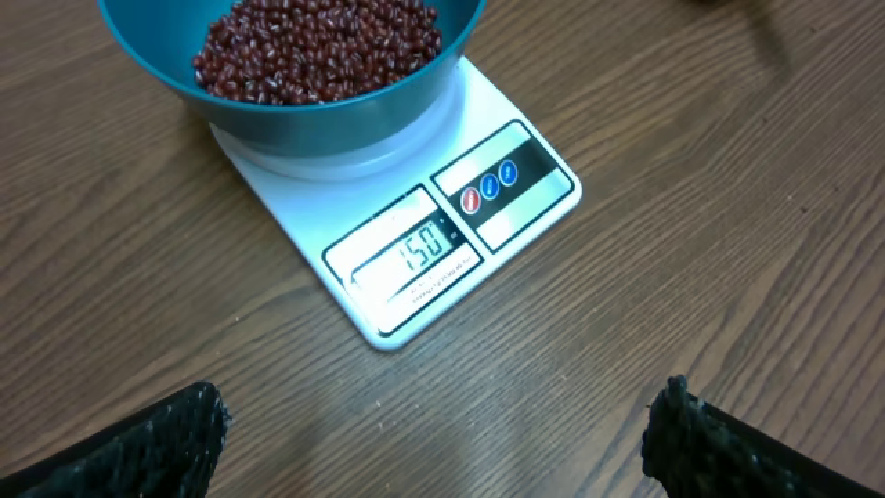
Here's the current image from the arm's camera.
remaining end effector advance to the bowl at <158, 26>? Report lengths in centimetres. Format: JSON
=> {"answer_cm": 16.1}
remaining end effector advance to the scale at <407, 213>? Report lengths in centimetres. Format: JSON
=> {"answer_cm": 15.6}
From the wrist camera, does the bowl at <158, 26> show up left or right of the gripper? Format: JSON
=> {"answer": "left"}
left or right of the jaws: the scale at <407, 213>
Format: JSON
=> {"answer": "left"}
